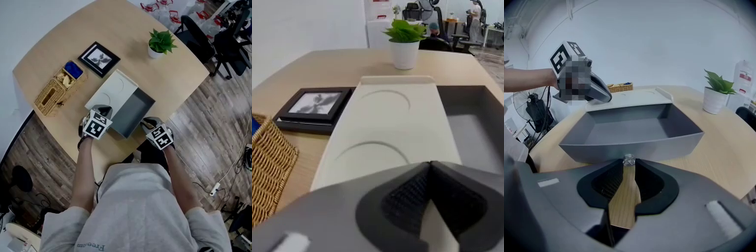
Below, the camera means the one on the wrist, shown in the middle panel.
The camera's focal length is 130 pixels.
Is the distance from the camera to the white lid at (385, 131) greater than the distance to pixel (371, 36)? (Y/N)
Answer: N
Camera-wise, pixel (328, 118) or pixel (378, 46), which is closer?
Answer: pixel (328, 118)
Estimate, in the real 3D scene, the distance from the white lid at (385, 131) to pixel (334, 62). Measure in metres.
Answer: 0.541
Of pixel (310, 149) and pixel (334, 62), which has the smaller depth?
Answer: pixel (310, 149)
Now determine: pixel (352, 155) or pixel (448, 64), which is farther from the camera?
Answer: pixel (448, 64)
